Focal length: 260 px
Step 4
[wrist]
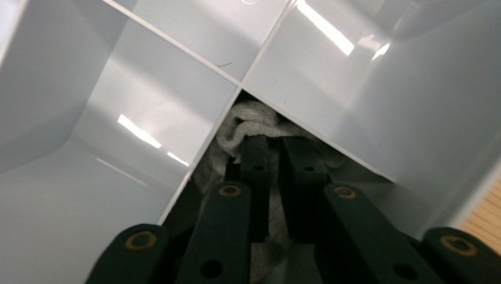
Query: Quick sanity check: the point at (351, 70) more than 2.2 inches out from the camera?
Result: Yes.
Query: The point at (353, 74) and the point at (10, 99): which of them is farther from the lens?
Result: The point at (353, 74).
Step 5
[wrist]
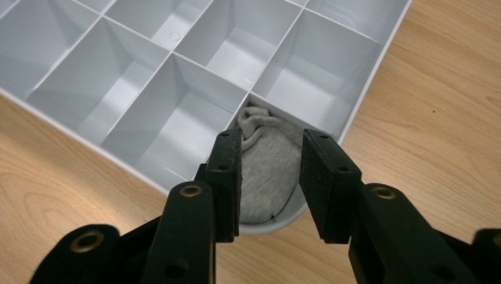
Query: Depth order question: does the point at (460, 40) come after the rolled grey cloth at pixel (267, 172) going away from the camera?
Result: Yes.
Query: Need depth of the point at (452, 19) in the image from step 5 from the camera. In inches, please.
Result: 10.1 inches.
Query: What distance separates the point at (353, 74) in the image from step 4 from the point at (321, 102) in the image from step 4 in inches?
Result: 0.8 inches.
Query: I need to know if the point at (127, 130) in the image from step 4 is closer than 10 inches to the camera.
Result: Yes.
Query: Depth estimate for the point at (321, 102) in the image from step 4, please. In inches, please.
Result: 5.2 inches.
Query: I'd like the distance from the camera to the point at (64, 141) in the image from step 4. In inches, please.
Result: 5.0 inches.
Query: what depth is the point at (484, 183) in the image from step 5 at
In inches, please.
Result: 8.3 inches.
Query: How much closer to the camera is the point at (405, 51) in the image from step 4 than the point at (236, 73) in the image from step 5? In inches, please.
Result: 4.5 inches.
